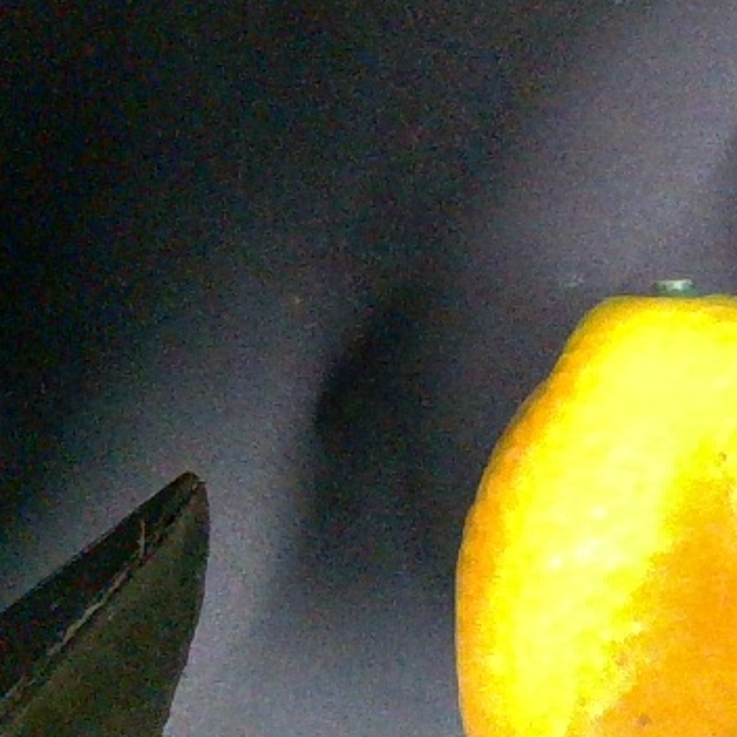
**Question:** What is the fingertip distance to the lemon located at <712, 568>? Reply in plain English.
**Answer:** The separation between the fingertips and the lemon located at <712, 568> measures 2.8 cm.

